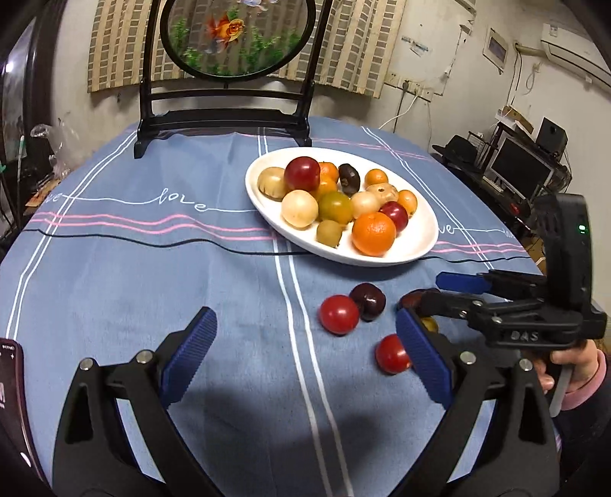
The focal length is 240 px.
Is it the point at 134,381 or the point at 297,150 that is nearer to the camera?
the point at 134,381

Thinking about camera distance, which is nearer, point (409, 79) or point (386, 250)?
point (386, 250)

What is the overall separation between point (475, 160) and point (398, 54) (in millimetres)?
742

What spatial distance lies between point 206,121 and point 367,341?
473 mm

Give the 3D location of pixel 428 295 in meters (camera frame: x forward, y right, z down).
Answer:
(0.164, 0.097, 0.042)

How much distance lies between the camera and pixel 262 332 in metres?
0.16

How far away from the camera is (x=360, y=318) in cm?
19.3

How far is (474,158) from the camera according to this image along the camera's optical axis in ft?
3.34

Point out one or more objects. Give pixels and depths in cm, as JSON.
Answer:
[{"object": "black stand", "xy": [228, 115], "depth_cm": 41.2}, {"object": "white plate", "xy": [423, 245], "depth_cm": 24.6}, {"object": "dark plum", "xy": [367, 301], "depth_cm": 18.5}]

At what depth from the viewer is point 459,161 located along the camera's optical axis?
1.03 meters

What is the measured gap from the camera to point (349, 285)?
0.718 ft

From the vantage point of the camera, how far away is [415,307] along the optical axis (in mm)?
176

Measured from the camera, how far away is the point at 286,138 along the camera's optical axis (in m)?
0.48

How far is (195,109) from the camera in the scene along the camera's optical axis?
38.5 cm

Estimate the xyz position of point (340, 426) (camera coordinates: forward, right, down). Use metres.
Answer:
(0.118, 0.023, 0.121)

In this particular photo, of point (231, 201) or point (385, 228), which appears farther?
point (231, 201)

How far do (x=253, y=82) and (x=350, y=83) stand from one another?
1.433ft

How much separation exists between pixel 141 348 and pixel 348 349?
0.16 meters
